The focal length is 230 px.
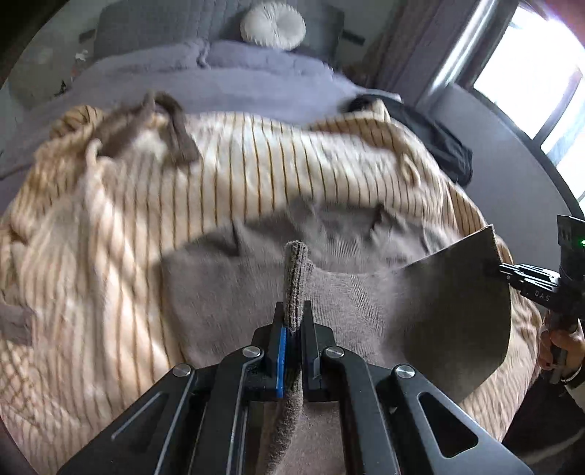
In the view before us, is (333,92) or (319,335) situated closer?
(319,335)

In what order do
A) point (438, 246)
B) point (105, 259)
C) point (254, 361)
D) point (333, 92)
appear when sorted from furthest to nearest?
point (333, 92)
point (438, 246)
point (105, 259)
point (254, 361)

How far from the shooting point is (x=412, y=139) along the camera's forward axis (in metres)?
0.347

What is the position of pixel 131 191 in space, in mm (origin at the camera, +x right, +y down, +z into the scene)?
(-188, -65, 208)

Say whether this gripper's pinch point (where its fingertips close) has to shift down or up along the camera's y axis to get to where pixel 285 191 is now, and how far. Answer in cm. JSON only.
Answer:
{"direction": "up", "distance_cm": 10.3}

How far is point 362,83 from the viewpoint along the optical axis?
1175 mm

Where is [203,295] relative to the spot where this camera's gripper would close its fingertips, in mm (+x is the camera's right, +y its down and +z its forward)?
(-85, 12, 71)

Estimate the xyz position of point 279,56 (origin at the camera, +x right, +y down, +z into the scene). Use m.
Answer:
(-0.060, -0.887, 0.765)

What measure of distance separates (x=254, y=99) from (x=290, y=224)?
350 millimetres

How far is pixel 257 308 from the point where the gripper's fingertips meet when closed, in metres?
0.088

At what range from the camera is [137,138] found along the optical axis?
0.247m

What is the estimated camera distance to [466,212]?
1.275ft

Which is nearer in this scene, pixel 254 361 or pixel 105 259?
pixel 254 361

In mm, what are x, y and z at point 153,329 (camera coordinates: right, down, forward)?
(-130, 77, 172)

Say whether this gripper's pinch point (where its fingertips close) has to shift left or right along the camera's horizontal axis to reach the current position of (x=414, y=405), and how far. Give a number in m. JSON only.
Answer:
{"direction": "right", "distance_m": 0.035}

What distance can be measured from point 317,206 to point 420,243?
0.198 meters

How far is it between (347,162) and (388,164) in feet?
0.265

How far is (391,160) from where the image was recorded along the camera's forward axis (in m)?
0.335

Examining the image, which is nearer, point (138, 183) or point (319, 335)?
point (319, 335)

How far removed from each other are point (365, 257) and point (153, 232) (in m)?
0.262

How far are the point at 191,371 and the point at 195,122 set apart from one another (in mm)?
384

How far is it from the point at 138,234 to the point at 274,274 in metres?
0.158

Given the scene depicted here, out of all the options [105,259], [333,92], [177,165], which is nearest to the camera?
[105,259]

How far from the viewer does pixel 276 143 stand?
297 mm

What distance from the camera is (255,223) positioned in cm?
25.5

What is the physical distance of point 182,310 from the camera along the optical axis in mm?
188

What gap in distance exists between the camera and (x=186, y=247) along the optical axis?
223 millimetres
